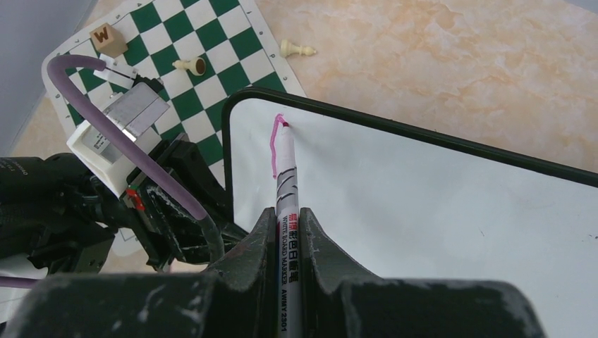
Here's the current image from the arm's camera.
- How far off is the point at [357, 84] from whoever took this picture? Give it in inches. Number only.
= 15.7
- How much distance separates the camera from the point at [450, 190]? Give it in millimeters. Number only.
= 172
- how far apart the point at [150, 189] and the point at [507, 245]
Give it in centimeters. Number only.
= 23.5
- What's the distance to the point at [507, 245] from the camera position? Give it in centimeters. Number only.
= 18.8
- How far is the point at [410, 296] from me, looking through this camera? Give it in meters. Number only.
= 0.033
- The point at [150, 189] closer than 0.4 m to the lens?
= Yes.
